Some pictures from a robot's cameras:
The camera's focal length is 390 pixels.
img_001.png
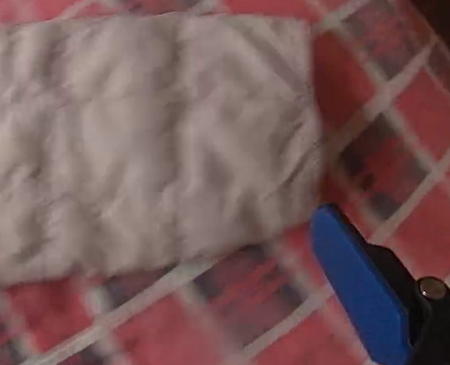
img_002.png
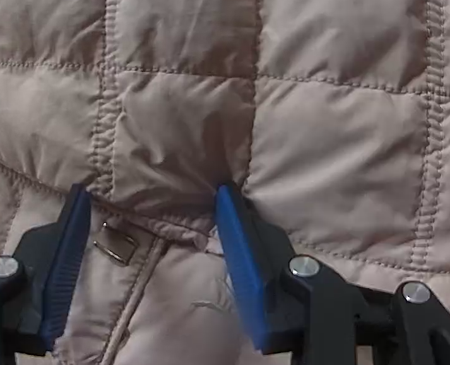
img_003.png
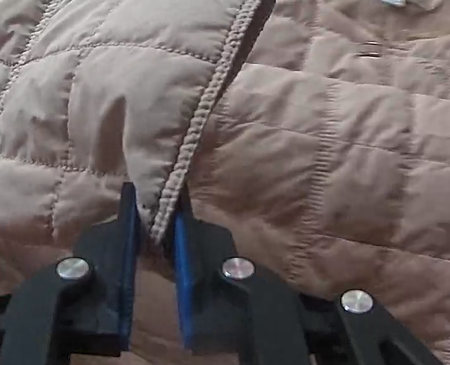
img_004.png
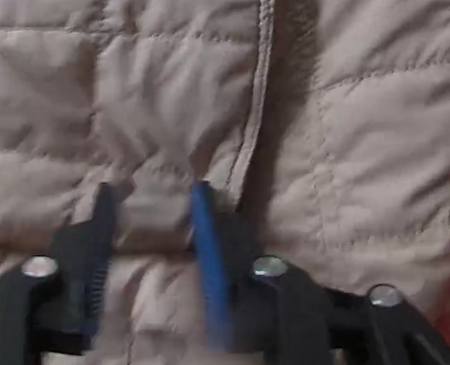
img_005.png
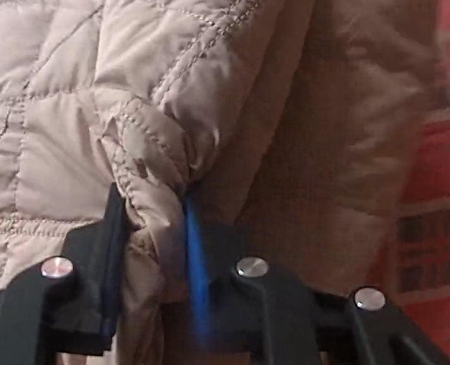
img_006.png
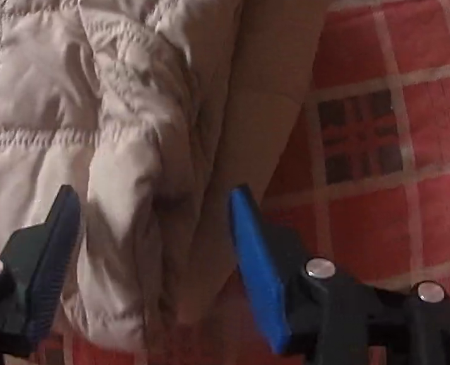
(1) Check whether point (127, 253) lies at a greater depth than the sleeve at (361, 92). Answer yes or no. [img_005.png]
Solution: no
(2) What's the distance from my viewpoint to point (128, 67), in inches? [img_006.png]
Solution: ~4.9 inches
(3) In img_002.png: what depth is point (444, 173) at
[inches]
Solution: ~4.0 inches
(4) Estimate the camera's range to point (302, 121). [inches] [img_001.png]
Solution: ~6.7 inches
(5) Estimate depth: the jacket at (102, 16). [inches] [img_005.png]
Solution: ~6.4 inches
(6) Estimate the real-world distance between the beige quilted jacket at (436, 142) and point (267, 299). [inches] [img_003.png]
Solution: ~6.8 inches
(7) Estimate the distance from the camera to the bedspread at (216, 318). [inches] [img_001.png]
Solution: ~6.6 inches
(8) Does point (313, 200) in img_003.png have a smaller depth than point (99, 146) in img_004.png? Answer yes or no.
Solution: no
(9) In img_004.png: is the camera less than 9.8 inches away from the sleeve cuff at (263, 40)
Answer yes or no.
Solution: yes
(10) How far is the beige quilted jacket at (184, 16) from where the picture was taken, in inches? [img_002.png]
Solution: ~4.5 inches
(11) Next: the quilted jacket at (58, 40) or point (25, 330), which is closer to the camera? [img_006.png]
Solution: point (25, 330)
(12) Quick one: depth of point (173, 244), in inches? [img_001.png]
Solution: ~6.4 inches
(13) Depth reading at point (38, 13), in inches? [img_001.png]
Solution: ~6.9 inches
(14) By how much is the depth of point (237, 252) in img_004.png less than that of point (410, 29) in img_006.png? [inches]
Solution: 3.4 inches
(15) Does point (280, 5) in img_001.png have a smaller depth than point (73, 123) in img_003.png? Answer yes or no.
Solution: no
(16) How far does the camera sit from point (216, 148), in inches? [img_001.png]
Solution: ~6.5 inches
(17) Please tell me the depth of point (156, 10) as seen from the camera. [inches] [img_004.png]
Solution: ~4.7 inches
